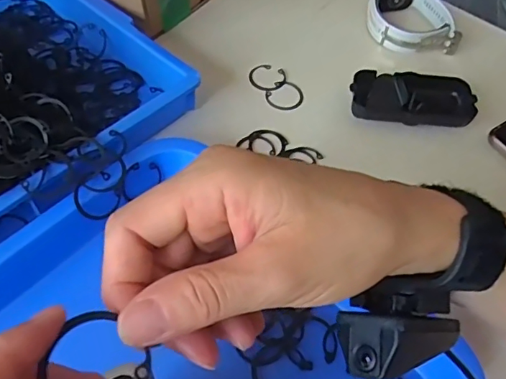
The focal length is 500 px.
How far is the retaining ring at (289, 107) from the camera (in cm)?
48.4
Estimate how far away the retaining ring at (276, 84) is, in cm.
49.6
